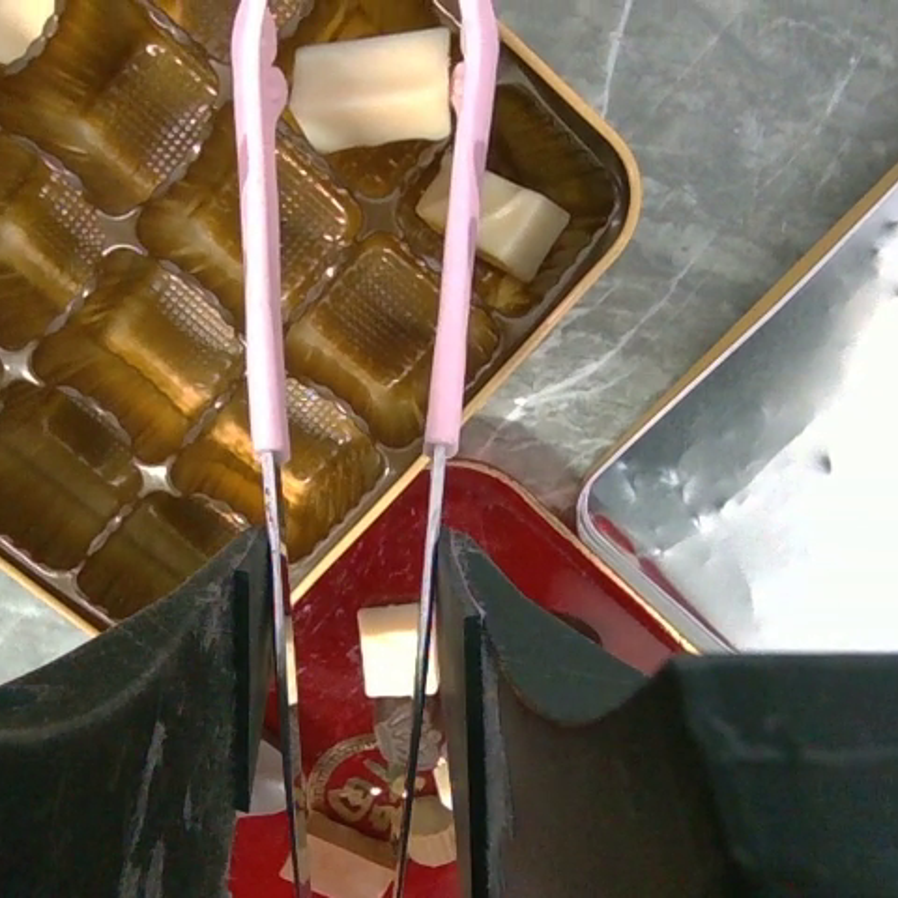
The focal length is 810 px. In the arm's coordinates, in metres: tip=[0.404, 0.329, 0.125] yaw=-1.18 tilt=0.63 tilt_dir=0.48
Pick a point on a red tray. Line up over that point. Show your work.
Red tray: pixel (541, 556)
Spot straight below the gripper: (382, 465)
Offset right in the picture ≈ 0.046 m
Offset up in the picture ≈ -0.045 m
Picture right, in the arm's axes = (cos(yaw), sin(yaw)) = (cos(-1.18), sin(-1.18)) = (0.381, -0.925)
Picture up, in the arm's axes = (-sin(yaw), cos(yaw)) = (0.925, 0.381)
Move = offset right × picture right + offset up × picture up = 0.046 × (0.381, -0.925) + (-0.045) × (0.925, 0.381) = (-0.024, -0.060) m
Target = tip + move = (0.404, 0.329) + (-0.024, -0.060) = (0.380, 0.269) m
Length of the move = √((-0.024)² + (-0.060)²) = 0.065 m
Lined up before the move (within 0.02 m)? 0.065 ≥ 0.02, so no
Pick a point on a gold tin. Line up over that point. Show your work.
Gold tin: pixel (25, 378)
Spot straight below the gripper: (382, 465)
Offset right in the picture ≈ -0.086 m
Offset up in the picture ≈ 0.022 m
Picture right, in the arm's axes = (cos(yaw), sin(yaw)) = (cos(-1.18), sin(-1.18)) = (0.381, -0.925)
Picture up, in the arm's axes = (-sin(yaw), cos(yaw)) = (0.925, 0.381)
Move = offset right × picture right + offset up × picture up = -0.086 × (0.381, -0.925) + 0.022 × (0.925, 0.381) = (-0.012, 0.088) m
Target = tip + move = (0.404, 0.329) + (-0.012, 0.088) = (0.392, 0.417) m
Length of the move = √((-0.012)² + 0.088²) = 0.089 m
Lined up before the move (within 0.02 m)? 0.089 ≥ 0.02, so no
